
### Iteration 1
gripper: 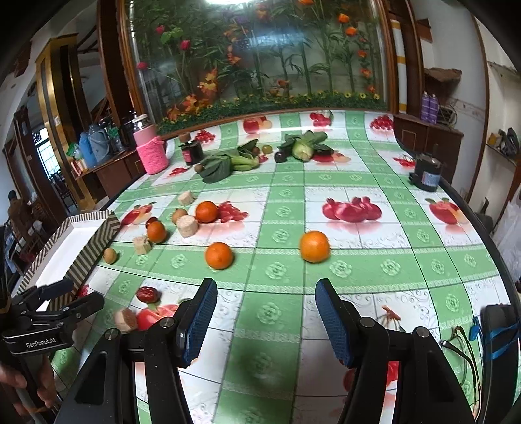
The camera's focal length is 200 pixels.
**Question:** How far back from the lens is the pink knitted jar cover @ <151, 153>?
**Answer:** The distance between the lens and the pink knitted jar cover @ <151, 153> is 492 mm.

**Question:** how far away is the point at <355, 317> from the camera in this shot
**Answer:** The distance from the camera to the point at <355, 317> is 78 mm.


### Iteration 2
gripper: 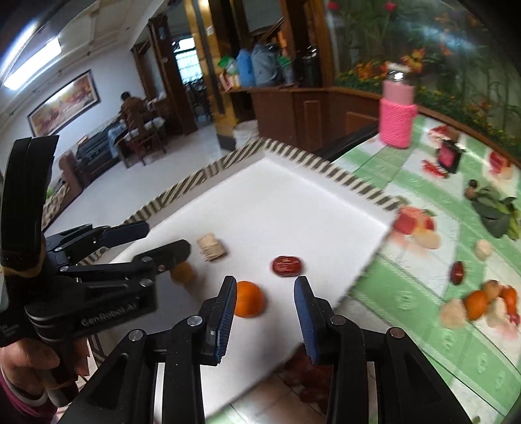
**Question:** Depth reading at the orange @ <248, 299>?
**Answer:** Seen from the camera, the orange @ <248, 299> lies at a depth of 150 mm.

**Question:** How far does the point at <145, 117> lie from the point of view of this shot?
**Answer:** Relative to the camera, the point at <145, 117> sits at a depth of 2254 mm.

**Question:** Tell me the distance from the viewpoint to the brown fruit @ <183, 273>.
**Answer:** From the viewpoint of this photo, the brown fruit @ <183, 273> is 184 mm away.

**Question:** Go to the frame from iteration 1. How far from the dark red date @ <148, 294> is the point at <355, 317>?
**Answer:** The point at <355, 317> and the dark red date @ <148, 294> sit about 200 mm from each other.


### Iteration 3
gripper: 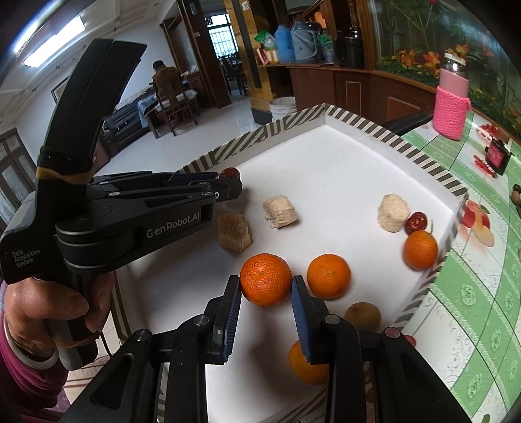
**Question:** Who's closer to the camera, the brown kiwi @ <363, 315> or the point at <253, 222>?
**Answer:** Looking at the brown kiwi @ <363, 315> and the point at <253, 222>, what sits nearer the lens is the brown kiwi @ <363, 315>.

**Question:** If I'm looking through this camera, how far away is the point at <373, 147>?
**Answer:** Measured from the camera, the point at <373, 147> is 208 mm away.

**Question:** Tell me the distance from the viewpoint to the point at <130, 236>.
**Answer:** The distance from the camera to the point at <130, 236> comes out to 67 mm.

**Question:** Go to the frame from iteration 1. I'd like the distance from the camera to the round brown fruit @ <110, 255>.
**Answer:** The round brown fruit @ <110, 255> lies at roughly 249 mm from the camera.

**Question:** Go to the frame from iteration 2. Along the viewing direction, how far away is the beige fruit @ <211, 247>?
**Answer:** The distance between the lens and the beige fruit @ <211, 247> is 189 mm.

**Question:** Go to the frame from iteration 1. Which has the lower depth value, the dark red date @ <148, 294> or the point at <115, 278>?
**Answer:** Depth-wise, of the dark red date @ <148, 294> and the point at <115, 278>, the nearer is the dark red date @ <148, 294>.

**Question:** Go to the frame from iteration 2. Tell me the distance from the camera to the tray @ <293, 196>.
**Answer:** The camera is separated from the tray @ <293, 196> by 252 mm.

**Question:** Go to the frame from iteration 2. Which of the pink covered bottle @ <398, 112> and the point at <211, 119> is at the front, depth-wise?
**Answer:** From the camera's viewpoint, the closer of the pink covered bottle @ <398, 112> and the point at <211, 119> is the pink covered bottle @ <398, 112>.

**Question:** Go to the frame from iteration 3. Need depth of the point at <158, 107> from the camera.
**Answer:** Looking through the camera, the point at <158, 107> is about 2274 mm away.

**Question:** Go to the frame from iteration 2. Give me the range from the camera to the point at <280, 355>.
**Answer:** Relative to the camera, the point at <280, 355> sits at a depth of 136 mm.

